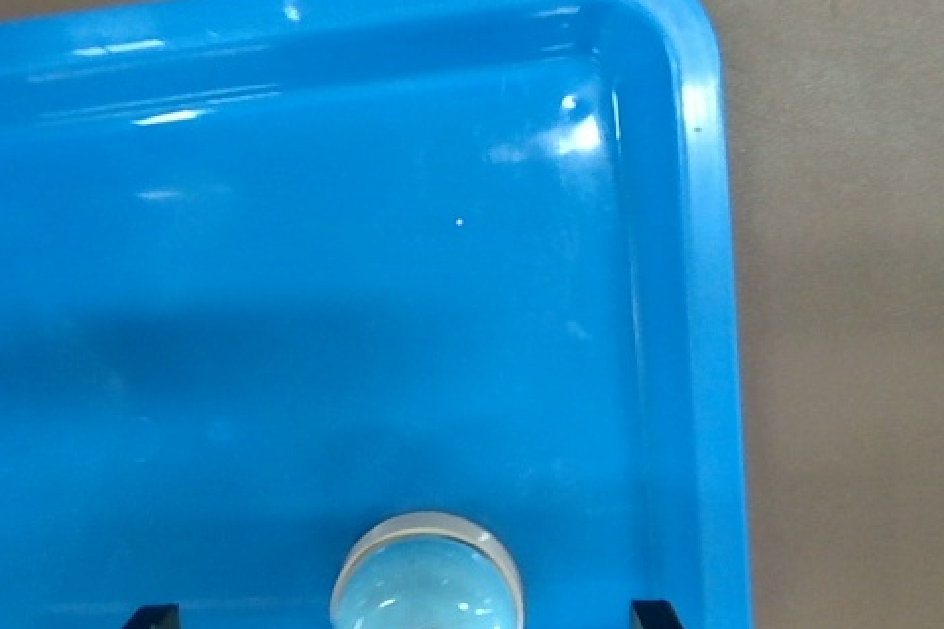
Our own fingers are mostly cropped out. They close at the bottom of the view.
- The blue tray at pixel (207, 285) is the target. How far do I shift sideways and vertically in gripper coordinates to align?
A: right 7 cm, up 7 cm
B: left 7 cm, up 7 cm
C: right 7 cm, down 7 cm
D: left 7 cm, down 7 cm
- B
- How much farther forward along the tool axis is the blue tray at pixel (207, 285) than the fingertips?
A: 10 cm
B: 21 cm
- A
